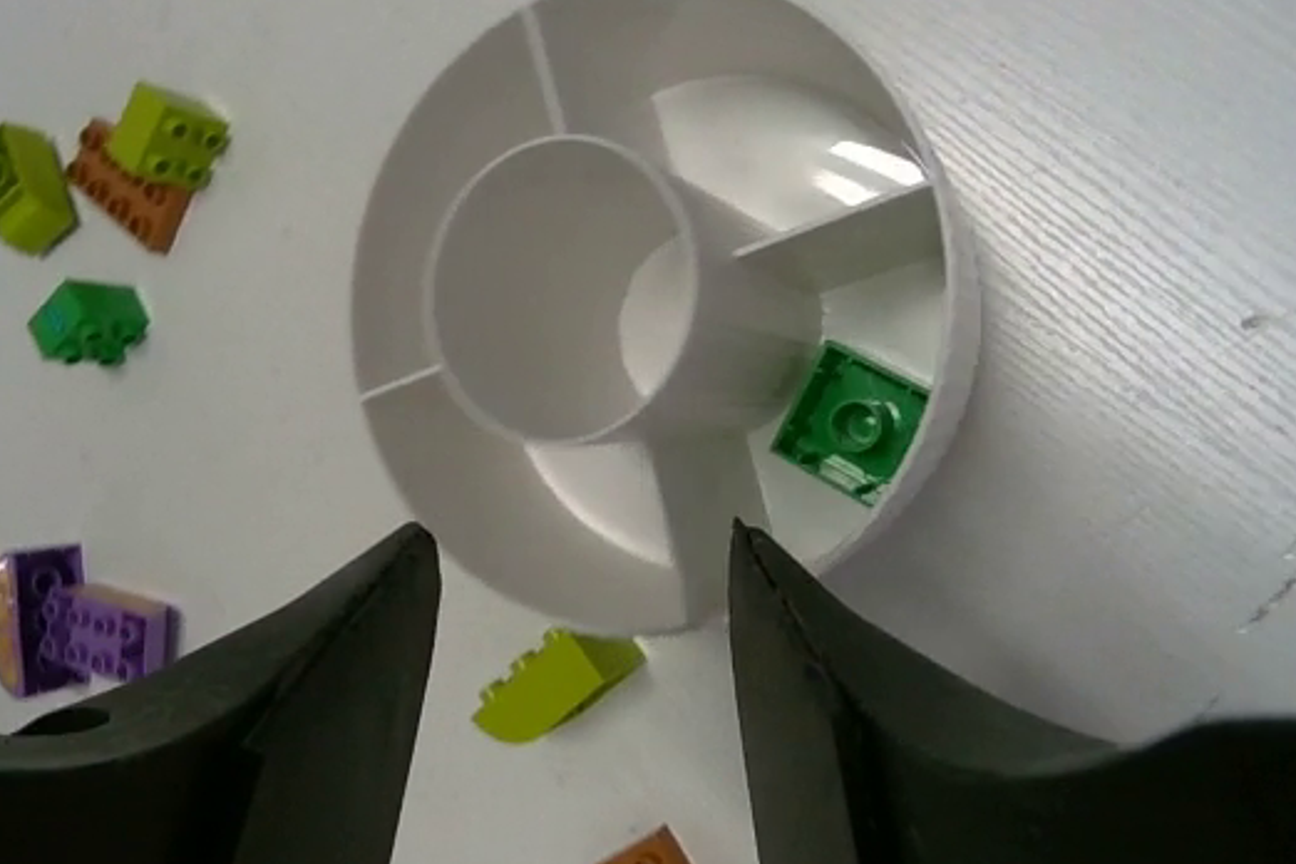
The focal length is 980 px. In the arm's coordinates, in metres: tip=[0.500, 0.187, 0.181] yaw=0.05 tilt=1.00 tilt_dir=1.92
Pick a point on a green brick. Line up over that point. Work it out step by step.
Green brick: pixel (852, 423)
Going straight down, the gripper lands at: (798, 519)
Offset right in the image ~ 0.019 m
Offset up in the image ~ 0.025 m
Image right, in the arm's axes = (cos(yaw), sin(yaw)) = (cos(0.05), sin(0.05)) = (0.999, 0.050)
Image up, in the arm's axes = (-sin(yaw), cos(yaw)) = (-0.050, 0.999)
Move = offset right * image right + offset up * image up = 0.019 * (0.999, 0.050) + 0.025 * (-0.050, 0.999) = (0.018, 0.026) m
New position = tip + move = (0.500, 0.187) + (0.018, 0.026) = (0.518, 0.213) m
Distance to move = sqrt(0.018**2 + 0.026**2) = 0.032 m
Already lined up (within 0.02 m)? 0.032 >= 0.02, so no
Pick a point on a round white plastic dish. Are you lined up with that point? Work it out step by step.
Round white plastic dish: pixel (664, 95)
Going straight down, the gripper lands at: (798, 519)
Offset right in the image ~ -0.037 m
Offset up in the image ~ 0.123 m
Image right, in the arm's axes = (cos(yaw), sin(yaw)) = (cos(0.05), sin(0.05)) = (0.999, 0.050)
Image up, in the arm's axes = (-sin(yaw), cos(yaw)) = (-0.050, 0.999)
Move = offset right * image right + offset up * image up = -0.037 * (0.999, 0.050) + 0.123 * (-0.050, 0.999) = (-0.043, 0.121) m
New position = tip + move = (0.500, 0.187) + (-0.043, 0.121) = (0.457, 0.308) m
Distance to move = sqrt((-0.043)**2 + 0.121**2) = 0.128 m
Lined up (within 0.02 m)? 0.128 >= 0.02, so no
